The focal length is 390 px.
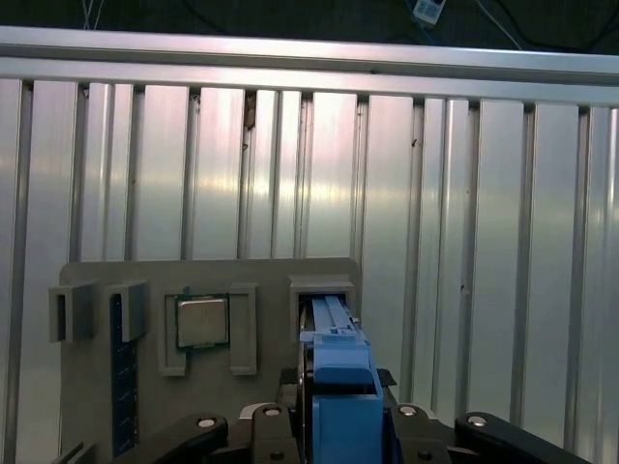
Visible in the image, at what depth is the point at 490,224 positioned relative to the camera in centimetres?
27.3

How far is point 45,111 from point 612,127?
16.06 inches

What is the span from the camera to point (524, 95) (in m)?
0.27

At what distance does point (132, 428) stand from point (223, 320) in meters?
0.10

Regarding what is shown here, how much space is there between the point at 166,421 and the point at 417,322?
0.19 metres

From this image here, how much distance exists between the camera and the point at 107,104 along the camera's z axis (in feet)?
0.89

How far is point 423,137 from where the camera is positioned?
278mm

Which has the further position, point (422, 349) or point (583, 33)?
point (583, 33)

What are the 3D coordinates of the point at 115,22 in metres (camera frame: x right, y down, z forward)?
(-0.566, -0.633, 1.115)

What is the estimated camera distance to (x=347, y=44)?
0.27m

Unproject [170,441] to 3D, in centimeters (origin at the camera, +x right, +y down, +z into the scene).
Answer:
(-3.6, 5.3, 9.9)

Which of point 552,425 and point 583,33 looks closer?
point 552,425

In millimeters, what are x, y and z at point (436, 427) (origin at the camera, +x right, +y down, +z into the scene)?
(37, 55, 110)

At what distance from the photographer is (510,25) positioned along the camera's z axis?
1.12m

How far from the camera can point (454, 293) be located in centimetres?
27.3

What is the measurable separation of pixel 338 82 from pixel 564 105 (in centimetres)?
16.4

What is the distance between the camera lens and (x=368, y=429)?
0.12 meters

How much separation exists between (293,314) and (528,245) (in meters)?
0.18

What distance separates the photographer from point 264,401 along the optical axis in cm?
26.1

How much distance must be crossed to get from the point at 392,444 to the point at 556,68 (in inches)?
11.29
